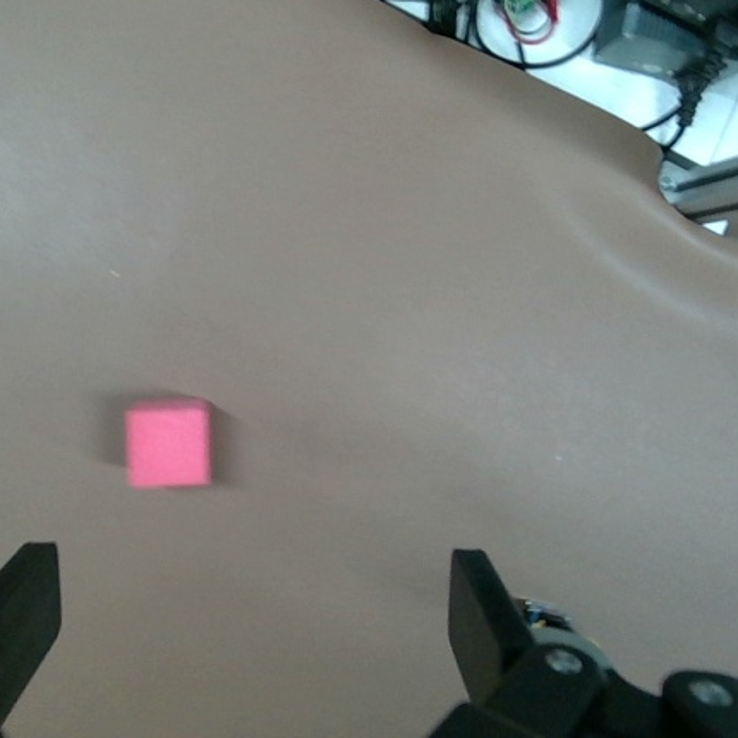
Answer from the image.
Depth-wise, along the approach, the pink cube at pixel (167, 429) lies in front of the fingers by 0.352 meters.
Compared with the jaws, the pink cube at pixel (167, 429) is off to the left.
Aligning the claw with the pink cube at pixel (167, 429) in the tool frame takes 0.091 meters to the left and 0.044 meters down.
